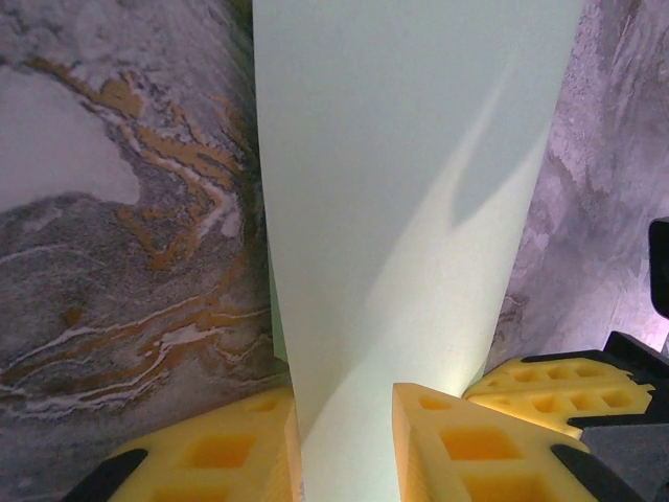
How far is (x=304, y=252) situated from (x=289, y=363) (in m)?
0.03

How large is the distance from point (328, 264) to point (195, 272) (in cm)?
2.8

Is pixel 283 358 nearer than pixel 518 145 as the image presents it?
Yes

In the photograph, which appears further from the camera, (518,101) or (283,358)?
(518,101)

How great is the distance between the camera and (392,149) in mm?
89

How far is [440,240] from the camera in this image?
0.11 meters

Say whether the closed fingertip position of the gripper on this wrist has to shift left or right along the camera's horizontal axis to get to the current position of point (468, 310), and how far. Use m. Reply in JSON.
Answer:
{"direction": "right", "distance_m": 0.042}

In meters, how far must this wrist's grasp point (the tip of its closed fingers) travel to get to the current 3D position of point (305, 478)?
0.03

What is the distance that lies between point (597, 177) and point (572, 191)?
2.5 centimetres

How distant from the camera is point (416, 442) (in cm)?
6.6

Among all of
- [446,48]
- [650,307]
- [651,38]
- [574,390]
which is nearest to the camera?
[446,48]

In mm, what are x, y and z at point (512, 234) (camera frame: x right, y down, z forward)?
(61, -6, 143)

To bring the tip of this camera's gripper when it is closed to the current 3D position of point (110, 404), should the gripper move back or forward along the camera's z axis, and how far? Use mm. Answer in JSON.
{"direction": "back", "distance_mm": 24}

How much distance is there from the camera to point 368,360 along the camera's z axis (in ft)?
0.35

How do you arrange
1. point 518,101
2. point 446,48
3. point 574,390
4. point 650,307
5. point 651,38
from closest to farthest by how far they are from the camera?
point 446,48 < point 518,101 < point 574,390 < point 651,38 < point 650,307

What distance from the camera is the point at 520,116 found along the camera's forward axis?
0.12 m

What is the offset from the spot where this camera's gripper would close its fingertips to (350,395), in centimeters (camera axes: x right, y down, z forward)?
(0.2, 0.2, 1.3)

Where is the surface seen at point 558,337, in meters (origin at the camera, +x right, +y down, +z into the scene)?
(0.118, 0.046, 0.219)

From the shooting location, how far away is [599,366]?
168mm

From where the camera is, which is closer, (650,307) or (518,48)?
(518,48)

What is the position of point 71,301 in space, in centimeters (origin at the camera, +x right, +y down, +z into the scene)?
(-4.0, 0.7, 6.1)

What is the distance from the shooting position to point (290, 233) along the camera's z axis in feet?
0.26

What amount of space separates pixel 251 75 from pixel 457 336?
0.10 metres

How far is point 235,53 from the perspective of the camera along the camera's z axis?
0.214ft

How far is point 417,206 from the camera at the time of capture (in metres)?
0.10

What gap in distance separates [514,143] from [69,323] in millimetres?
119

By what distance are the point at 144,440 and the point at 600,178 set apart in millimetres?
204
